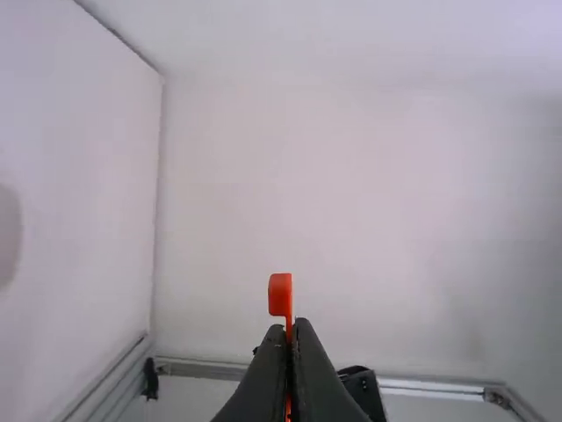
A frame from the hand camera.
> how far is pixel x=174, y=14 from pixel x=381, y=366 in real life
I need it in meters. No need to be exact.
Pixel x=381, y=366 and pixel x=174, y=14 sit about 0.97 m from each other.
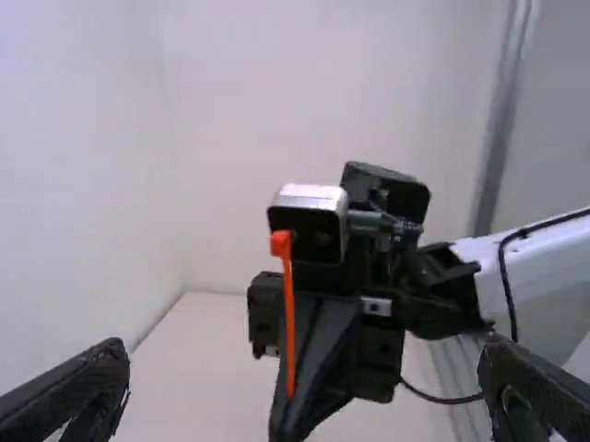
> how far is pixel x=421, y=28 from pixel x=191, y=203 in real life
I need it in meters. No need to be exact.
Pixel x=191, y=203 and pixel x=421, y=28 sit about 0.70 m from each other.
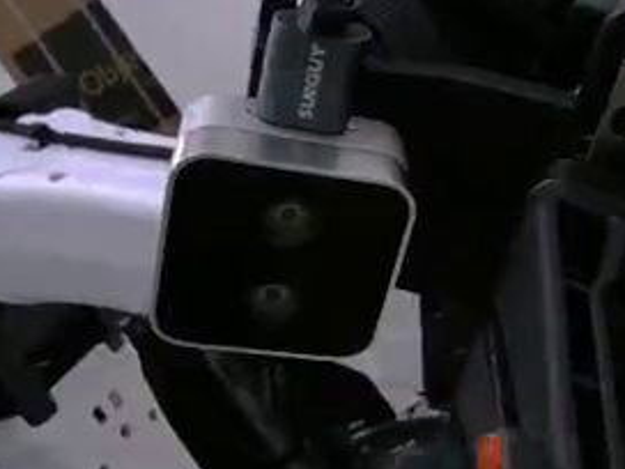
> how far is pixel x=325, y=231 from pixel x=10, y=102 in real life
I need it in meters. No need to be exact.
Pixel x=10, y=102 and pixel x=325, y=231 sit about 0.25 m from each other.
